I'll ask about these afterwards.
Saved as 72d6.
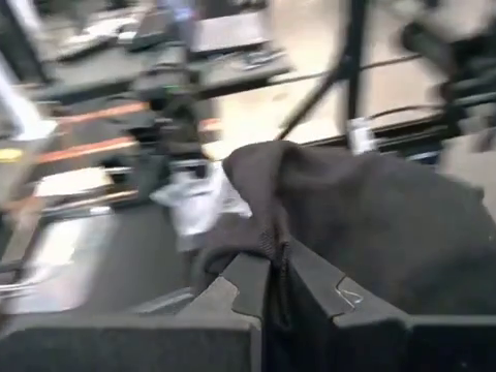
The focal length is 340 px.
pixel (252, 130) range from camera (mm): 930
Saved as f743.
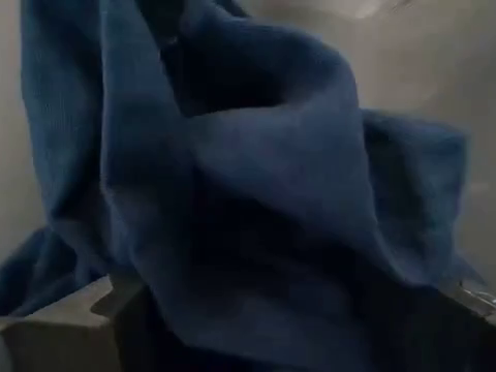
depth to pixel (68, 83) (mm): 103
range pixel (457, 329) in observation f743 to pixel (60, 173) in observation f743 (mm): 111
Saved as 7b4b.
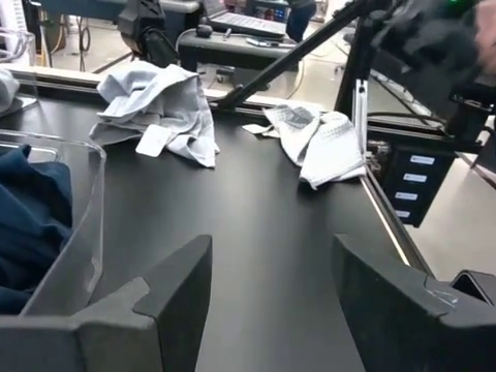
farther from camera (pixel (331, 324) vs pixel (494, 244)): pixel (494, 244)
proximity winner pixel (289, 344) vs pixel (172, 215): pixel (289, 344)
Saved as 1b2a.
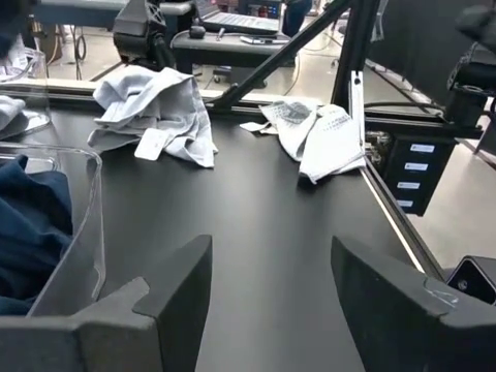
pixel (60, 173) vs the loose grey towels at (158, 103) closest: pixel (60, 173)
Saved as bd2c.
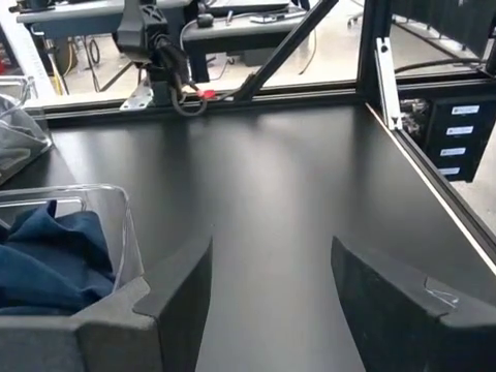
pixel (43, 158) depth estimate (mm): 500
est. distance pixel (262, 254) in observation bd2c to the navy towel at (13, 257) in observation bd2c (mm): 204
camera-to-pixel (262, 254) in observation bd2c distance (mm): 323
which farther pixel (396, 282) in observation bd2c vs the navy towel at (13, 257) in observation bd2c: navy towel at (13, 257) in observation bd2c
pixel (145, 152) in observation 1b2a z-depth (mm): 472
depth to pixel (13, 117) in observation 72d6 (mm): 2751
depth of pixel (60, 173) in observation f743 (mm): 103
